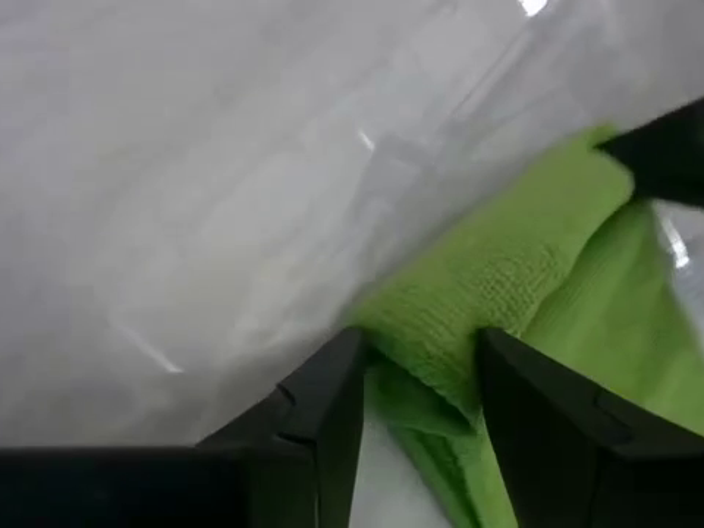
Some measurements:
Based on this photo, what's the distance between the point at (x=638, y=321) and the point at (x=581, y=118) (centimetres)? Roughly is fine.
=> 9
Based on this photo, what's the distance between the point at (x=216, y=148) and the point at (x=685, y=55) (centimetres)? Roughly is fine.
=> 30
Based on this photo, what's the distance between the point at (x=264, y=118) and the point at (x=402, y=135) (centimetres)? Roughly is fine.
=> 4
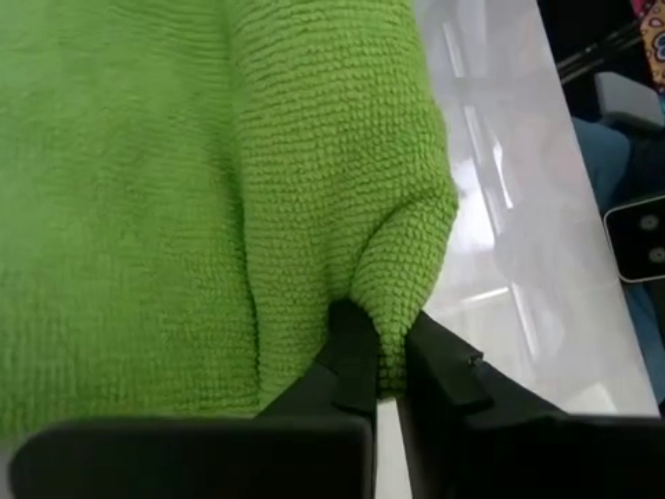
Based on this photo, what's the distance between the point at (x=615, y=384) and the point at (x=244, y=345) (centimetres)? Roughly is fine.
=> 20
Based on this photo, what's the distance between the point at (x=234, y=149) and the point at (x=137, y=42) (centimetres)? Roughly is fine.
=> 4
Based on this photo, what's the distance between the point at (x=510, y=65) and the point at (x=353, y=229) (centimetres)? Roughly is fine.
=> 19
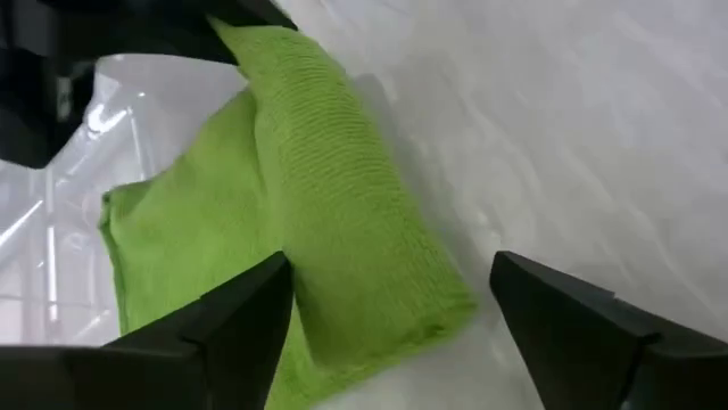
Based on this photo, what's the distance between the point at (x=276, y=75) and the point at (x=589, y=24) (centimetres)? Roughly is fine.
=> 12
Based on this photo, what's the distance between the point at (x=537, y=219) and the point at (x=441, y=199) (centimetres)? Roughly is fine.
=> 4
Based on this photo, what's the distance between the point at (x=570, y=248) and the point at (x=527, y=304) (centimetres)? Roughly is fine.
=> 4
